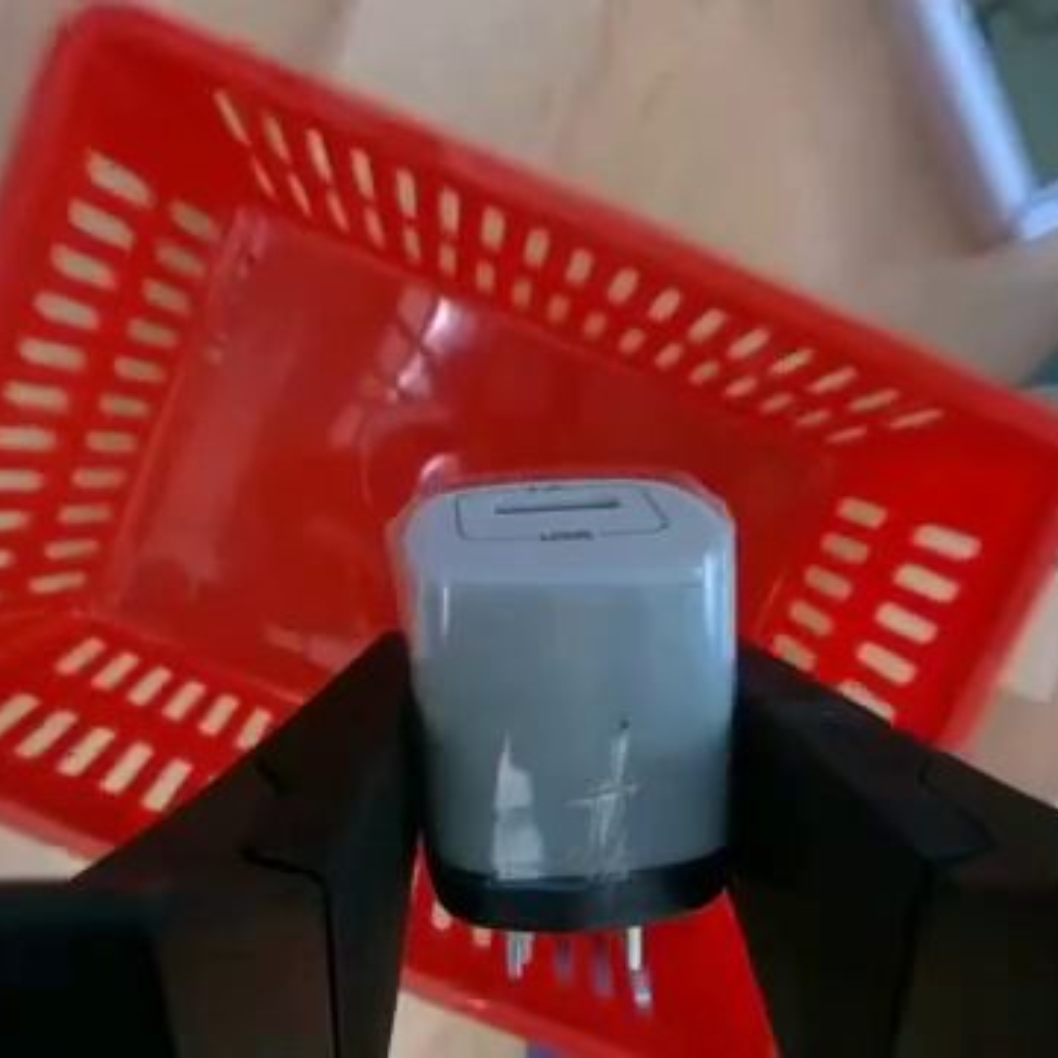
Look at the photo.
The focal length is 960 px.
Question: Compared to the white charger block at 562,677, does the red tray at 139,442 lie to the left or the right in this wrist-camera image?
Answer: Left.

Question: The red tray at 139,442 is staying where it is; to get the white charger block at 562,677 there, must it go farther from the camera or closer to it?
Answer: Farther.

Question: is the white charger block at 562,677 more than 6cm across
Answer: No.

